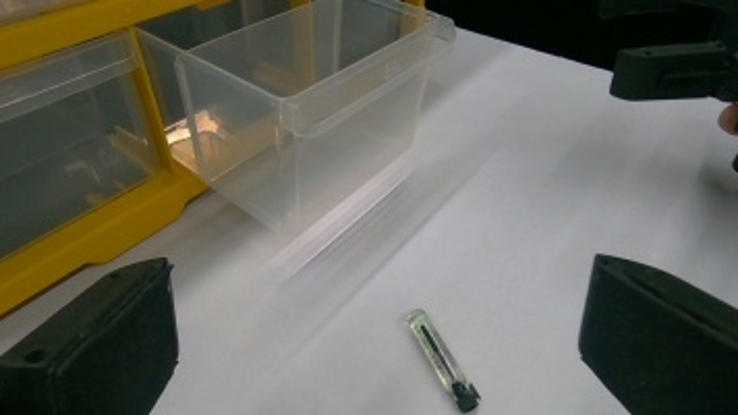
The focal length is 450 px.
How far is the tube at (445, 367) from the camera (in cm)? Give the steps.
Actual span ≈ 5.1 cm
Edges: (411, 314), (473, 409)
Span in the image = √((473 - 411)² + (409 - 314)²) = 113 px
Distance from the camera = focal length × actual span / span in the image = 450 × 5.1 / 113 = 20.3 cm
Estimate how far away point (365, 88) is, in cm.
19.3
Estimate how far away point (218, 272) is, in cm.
24.5
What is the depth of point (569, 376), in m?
0.20
